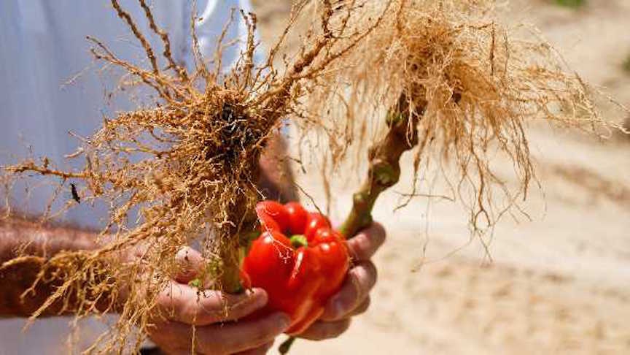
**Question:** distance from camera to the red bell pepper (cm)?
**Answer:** 90.8cm

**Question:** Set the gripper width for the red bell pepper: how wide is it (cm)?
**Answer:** 7.5cm

